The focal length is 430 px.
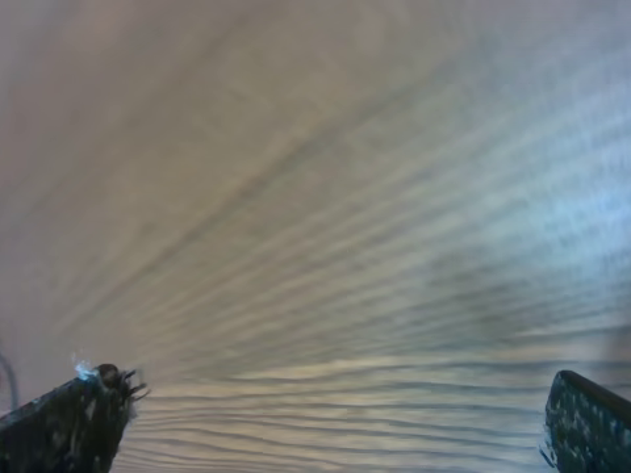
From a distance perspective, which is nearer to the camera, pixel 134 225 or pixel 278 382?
pixel 278 382

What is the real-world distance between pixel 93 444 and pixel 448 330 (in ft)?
0.453

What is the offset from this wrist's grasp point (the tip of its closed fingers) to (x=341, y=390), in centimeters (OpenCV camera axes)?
(0.7, 4.4, 12.2)

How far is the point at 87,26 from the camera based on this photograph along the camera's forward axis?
1.301 ft

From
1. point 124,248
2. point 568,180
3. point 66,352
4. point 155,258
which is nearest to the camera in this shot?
point 568,180

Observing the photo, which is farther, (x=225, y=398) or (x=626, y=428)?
(x=225, y=398)

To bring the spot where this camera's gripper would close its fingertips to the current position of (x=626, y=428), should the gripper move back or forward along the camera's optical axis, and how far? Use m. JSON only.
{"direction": "back", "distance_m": 0.027}

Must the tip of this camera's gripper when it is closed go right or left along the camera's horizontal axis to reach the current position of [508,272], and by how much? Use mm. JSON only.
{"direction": "right", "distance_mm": 70}

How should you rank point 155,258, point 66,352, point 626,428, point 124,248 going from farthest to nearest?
point 66,352 > point 124,248 > point 155,258 > point 626,428

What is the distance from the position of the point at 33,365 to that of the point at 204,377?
30.5cm

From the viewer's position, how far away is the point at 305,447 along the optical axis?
0.761ft

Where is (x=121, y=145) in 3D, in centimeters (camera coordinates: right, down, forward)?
(-15.7, -7.5, 35.8)

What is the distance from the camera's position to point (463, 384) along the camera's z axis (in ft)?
0.578

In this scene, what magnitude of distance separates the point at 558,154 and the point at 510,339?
0.241ft

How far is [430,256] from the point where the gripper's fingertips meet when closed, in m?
0.104

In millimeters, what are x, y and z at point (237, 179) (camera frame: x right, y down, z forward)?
(-47, -35, 266)

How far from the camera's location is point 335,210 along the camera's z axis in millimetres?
218

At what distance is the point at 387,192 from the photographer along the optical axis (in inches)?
7.84

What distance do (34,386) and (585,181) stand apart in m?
0.550

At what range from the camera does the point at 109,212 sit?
36.9cm

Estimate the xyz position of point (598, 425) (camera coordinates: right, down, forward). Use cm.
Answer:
(5.3, 3.5, 7.6)

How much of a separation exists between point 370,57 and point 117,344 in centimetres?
30.3

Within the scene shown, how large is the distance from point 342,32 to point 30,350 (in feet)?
1.569

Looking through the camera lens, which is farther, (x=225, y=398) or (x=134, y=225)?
(x=134, y=225)

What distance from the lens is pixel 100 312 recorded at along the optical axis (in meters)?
0.382

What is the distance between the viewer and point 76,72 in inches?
16.17

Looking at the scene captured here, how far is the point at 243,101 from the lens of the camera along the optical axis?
0.861 ft
